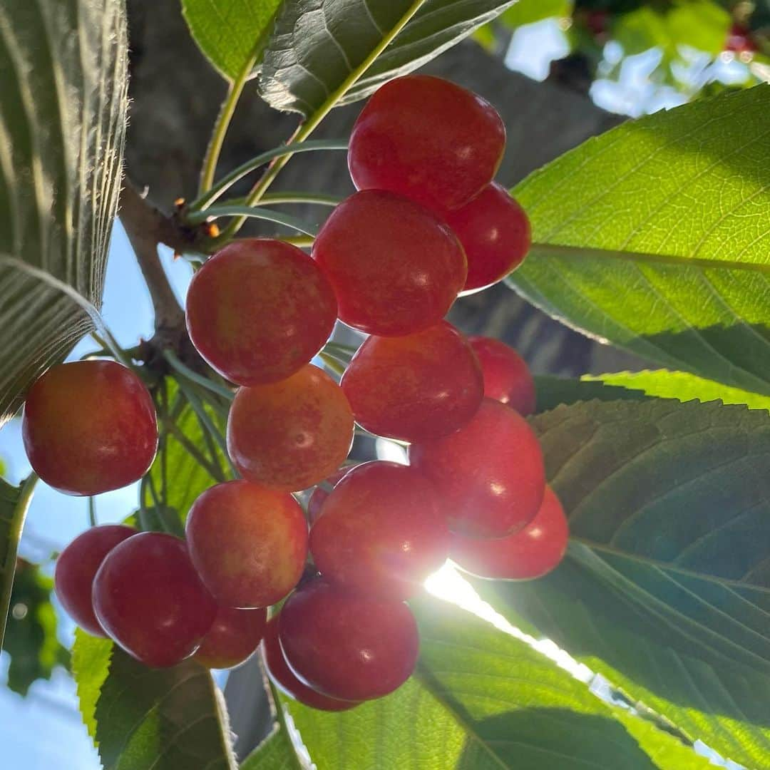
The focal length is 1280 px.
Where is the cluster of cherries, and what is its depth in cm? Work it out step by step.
Pixel: (314, 418)
Endpoints: (175, 663), (503, 127)
Size in the image = √((503 - 175)² + (663 - 127)²) = 628 px
Actual size ≈ 9.6 cm
Depth = focal length × actual size / size in the image = 1280 × 9.6 / 628 = 19.6 cm
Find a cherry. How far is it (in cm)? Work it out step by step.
Pixel: (425, 141)
Endpoints: (350, 140), (504, 144)
Size in the image = √((504 - 350)² + (144 - 140)²) = 154 px
Actual size ≈ 2.3 cm
Depth = focal length × actual size / size in the image = 1280 × 2.3 / 154 = 19.1 cm
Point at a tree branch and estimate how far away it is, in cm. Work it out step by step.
Pixel: (147, 256)
Endpoints: (129, 183), (172, 328)
Size in the image = √((172 - 129)² + (328 - 183)²) = 151 px
Actual size ≈ 2.9 cm
Depth = focal length × actual size / size in the image = 1280 × 2.9 / 151 = 24.6 cm
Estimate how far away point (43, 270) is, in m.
0.173
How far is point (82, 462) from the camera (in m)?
0.185
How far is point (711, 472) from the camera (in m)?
0.224
